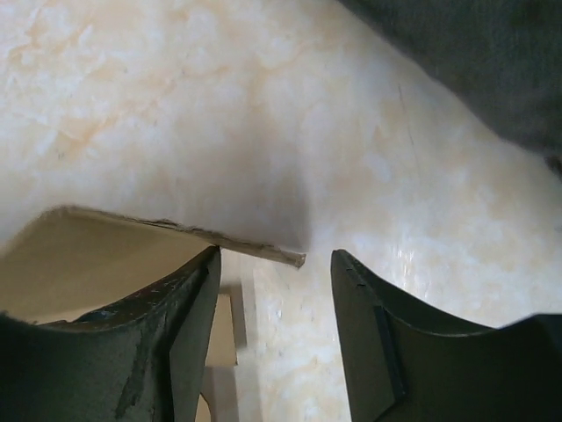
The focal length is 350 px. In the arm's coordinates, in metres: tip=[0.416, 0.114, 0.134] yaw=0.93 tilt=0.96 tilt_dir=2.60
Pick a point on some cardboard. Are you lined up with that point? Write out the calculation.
Cardboard: at (76, 259)
Spot straight below the gripper: (294, 251)
Error right in the image ≈ -0.179 m
Error up in the image ≈ -0.009 m
Image right, in the arm's axes = (cos(yaw), sin(yaw)) = (cos(0.93), sin(0.93)) = (0.598, 0.802)
Image up, in the arm's axes = (-sin(yaw), cos(yaw)) = (-0.802, 0.598)
Move = error right * image right + error up * image up = -0.179 * (0.598, 0.802) + (-0.009) * (-0.802, 0.598) = (-0.100, -0.149) m
Goal = tip + move = (0.416, 0.114) + (-0.100, -0.149) = (0.316, -0.035) m
Length of the move = sqrt((-0.100)^2 + (-0.149)^2) = 0.179 m
Lined up (within 0.02 m)? 0.179 >= 0.02, so no
